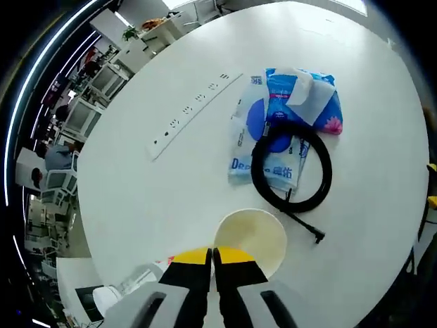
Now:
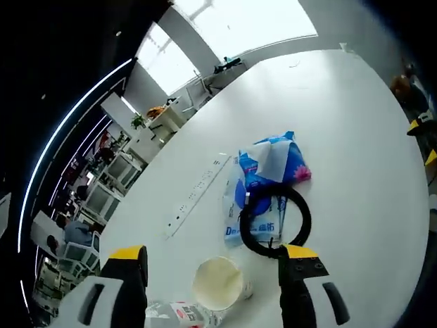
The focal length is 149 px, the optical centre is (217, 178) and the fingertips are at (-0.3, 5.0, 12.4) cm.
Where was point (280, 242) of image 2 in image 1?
[296, 195]
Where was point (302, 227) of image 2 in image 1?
[322, 187]
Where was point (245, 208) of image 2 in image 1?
[261, 141]
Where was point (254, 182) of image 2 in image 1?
[279, 113]
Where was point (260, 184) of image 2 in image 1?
[286, 118]
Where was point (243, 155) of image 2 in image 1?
[274, 76]
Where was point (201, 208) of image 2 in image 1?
[198, 126]
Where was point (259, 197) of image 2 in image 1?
[279, 132]
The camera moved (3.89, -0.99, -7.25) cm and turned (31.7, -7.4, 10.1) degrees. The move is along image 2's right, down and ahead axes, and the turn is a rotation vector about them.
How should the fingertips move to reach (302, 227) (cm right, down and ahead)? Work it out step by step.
Match in image 1: (322, 187)
Lens distortion: large, but it has little effect on this depth
With the camera's turn undone = (322, 187) rotated by (-31.7, 7.4, -10.1) degrees = (387, 260)
Disparity in x = 387 - 302 = 85 px
Pixels from centre = 387 - 217 = 170 px
Depth = (focal length · move right - pixels from centre · move ahead) / disparity = (149 · 3.89 - 170 · (-7.25)) / 85 = (579.61 - (-1232.5)) / 85 = 1812.11 / 85 = 21.3 cm
Right of the camera ≈ 14.4 cm
Down from the camera ≈ 8.3 cm
From the fingertips = (right, down, depth) - fingertips = (14.4, 8.3, 21.3) - (-0.3, 5.0, 12.4) = (14.7, 3.3, 8.9) cm
Between the fingers? no
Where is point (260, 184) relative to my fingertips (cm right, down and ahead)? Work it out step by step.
Match in image 1: (286, 118)
Lens distortion: too large to triangulate
Depth by eye ≈ 27.3 cm
Right of the camera ≈ 8.1 cm
Down from the camera ≈ 1.2 cm
From the fingertips = (right, down, depth) - fingertips = (8.1, 1.2, 27.3) - (-0.3, 5.0, 12.4) = (8.4, -3.8, 14.9) cm
Between the fingers? no
